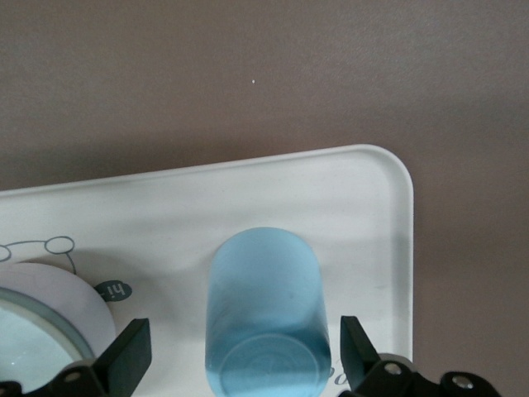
how much distance between gripper fingers and the beige tray near <331, 186>
A rough figure will do. Reply in plain English. Approximately 4 in.
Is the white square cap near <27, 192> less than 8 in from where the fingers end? I don't see a white square cap.
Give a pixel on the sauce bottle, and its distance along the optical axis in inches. This photo doesn't show any sauce bottle.
At which pixel can you see a light blue tumbler, and how far away, in inches? <264, 318>, 5 in
